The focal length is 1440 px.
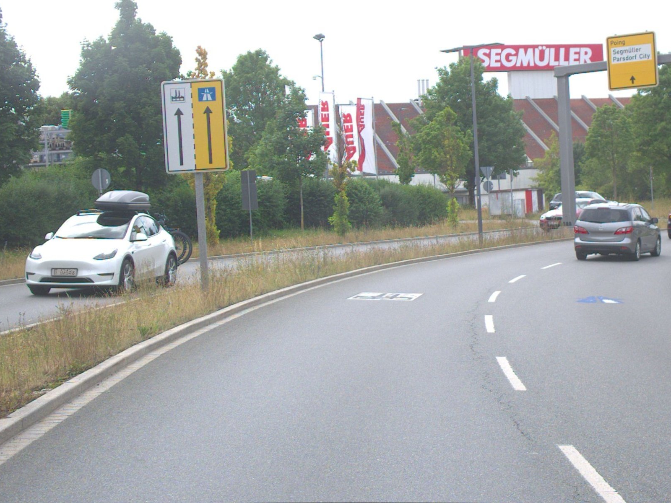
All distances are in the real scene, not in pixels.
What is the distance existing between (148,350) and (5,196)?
120 ft

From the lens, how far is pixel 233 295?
76.0 ft

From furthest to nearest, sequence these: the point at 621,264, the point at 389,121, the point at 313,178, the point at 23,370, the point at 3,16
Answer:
the point at 389,121 → the point at 313,178 → the point at 3,16 → the point at 621,264 → the point at 23,370

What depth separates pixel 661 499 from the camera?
26.1 feet

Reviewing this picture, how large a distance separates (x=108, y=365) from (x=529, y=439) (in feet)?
16.4

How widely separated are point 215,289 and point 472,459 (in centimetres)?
1432

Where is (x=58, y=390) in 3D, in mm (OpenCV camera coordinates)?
(-2424, 1206, 12625)

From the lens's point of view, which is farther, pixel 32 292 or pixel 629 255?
pixel 629 255

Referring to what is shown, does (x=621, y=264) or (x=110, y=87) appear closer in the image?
(x=621, y=264)

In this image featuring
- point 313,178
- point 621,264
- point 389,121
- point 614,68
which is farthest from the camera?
point 389,121

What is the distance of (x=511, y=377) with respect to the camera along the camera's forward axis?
13.8 m

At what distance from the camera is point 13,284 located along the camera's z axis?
1204 inches

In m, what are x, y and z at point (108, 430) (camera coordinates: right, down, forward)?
(-1.59, 1.25, 10.08)

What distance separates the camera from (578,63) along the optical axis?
55299 mm

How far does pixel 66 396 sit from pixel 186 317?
336 inches

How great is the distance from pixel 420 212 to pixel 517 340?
56.0 metres

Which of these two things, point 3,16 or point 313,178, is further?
point 313,178

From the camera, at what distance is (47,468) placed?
28.2 ft

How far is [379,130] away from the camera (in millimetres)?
78303

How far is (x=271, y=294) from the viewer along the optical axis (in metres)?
24.8

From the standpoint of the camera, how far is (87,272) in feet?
90.3

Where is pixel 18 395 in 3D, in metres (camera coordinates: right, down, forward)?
(-2.57, 1.16, 11.69)

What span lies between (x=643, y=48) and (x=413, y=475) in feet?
158
